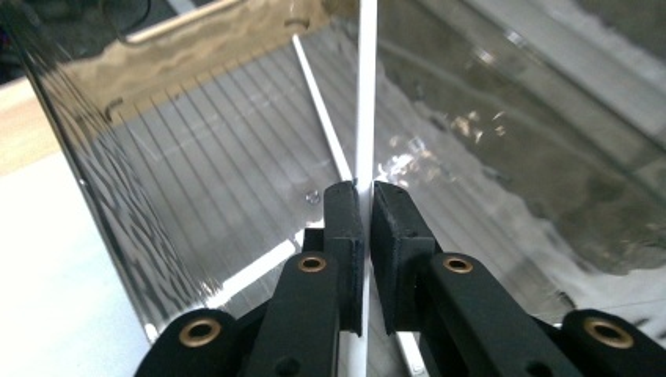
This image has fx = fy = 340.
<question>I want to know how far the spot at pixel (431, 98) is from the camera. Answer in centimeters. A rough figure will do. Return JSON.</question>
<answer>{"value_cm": 22}</answer>
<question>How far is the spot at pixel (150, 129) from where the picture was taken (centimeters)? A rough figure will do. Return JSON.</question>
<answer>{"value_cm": 21}</answer>
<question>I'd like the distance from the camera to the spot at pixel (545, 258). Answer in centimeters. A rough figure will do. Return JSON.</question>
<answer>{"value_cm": 18}</answer>
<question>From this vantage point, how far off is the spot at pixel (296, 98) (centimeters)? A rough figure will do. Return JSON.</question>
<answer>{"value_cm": 22}</answer>
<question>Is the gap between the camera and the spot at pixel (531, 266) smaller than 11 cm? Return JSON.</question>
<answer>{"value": false}</answer>
